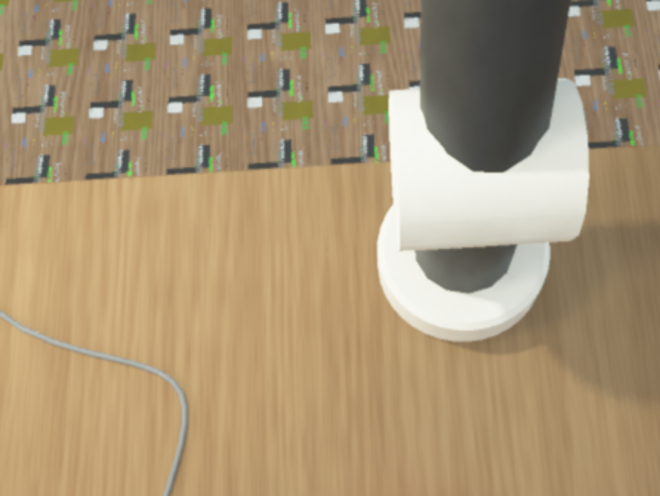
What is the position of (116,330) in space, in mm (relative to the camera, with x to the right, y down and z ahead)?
(-155, 60, 636)

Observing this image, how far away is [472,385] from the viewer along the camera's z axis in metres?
0.606

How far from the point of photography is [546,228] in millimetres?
475

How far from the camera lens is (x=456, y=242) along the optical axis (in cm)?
48.3

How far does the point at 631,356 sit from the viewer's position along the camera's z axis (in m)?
0.607

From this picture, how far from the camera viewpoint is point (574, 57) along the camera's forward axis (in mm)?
1694

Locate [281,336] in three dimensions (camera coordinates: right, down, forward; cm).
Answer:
(-3.4, 6.3, 62.7)

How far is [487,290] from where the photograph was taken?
594mm

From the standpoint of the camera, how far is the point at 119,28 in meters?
1.784

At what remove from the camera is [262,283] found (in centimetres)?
64.4

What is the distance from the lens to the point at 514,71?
0.407 meters
